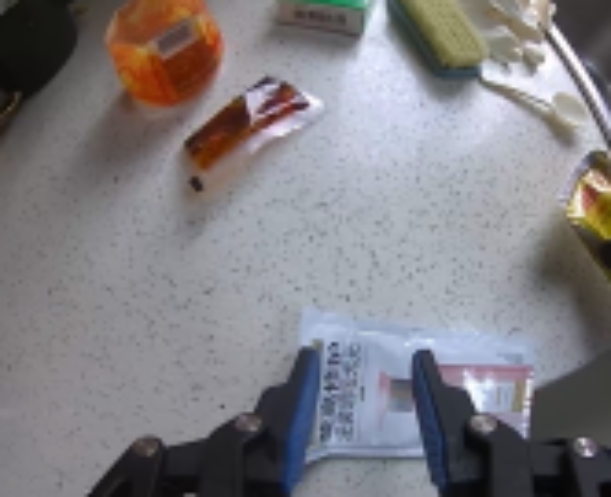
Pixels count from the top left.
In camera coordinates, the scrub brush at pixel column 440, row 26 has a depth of 6.2 in.
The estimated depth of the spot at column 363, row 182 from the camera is 6.2 in.
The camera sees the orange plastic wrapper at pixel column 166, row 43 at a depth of 5.1 in.
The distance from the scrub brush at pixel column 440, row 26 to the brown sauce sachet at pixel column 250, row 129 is 4.8 in.
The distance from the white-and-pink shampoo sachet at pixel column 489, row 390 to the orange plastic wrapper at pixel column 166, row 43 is 8.5 in.
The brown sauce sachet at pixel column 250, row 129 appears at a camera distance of 5.9 in.
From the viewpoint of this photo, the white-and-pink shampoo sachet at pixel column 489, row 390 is 5.1 in away.
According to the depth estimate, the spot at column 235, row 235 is 6.0 in from the camera.
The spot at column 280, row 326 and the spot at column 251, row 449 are 2.9 in apart.
